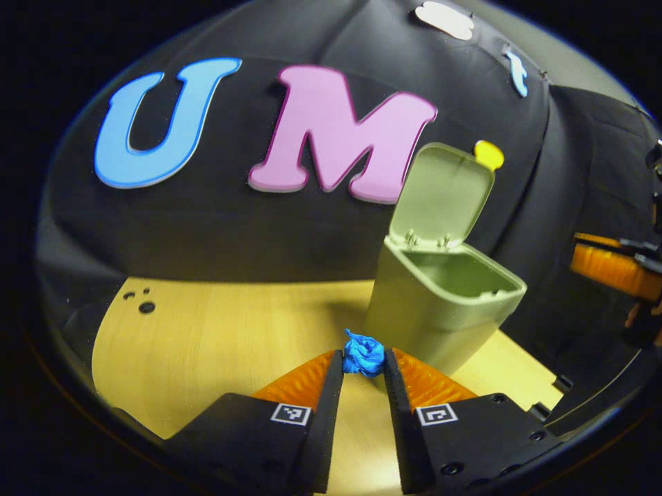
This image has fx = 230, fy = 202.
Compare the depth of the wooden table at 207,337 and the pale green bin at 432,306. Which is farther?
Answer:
the wooden table
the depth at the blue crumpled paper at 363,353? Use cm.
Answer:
12.6 cm
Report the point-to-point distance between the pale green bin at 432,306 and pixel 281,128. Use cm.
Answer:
38.7 cm
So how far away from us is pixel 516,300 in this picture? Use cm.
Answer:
23.3 cm
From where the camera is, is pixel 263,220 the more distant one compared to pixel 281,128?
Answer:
yep
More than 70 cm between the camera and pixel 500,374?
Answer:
nope
